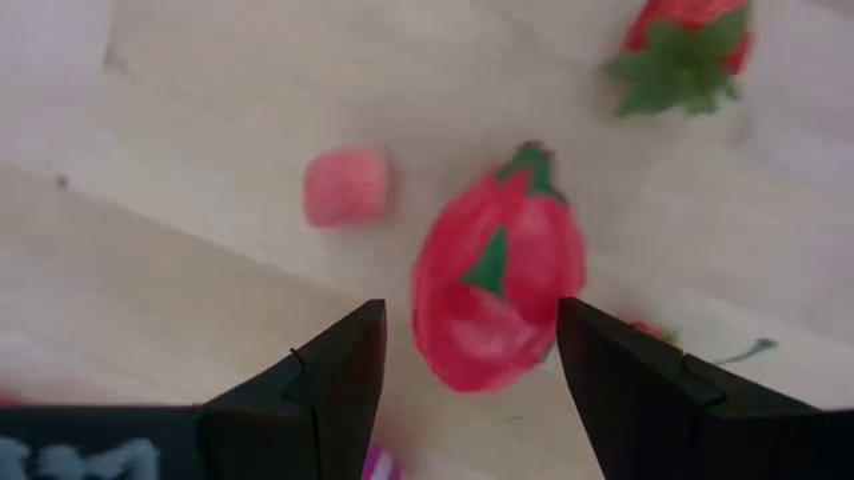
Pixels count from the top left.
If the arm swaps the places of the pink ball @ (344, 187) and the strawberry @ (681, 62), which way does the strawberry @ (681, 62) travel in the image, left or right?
Left.
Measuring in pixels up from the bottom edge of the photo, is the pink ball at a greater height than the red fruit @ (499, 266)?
Yes.
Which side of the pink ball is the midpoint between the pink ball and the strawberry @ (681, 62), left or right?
Right.
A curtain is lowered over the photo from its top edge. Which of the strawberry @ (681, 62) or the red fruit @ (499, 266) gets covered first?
The strawberry.
